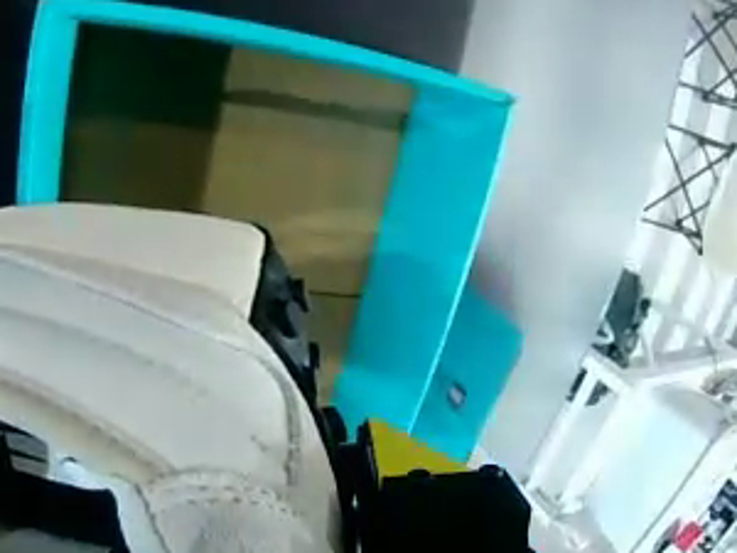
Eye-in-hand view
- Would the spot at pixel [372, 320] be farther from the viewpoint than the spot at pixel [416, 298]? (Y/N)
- Y
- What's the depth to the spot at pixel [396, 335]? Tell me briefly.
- Depth: 17.7 inches.
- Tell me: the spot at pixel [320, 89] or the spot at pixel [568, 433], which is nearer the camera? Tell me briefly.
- Closer: the spot at pixel [320, 89]
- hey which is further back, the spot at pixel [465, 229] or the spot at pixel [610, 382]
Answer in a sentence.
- The spot at pixel [610, 382] is further.
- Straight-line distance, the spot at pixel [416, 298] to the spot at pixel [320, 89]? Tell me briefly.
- Close to 7.5 inches.
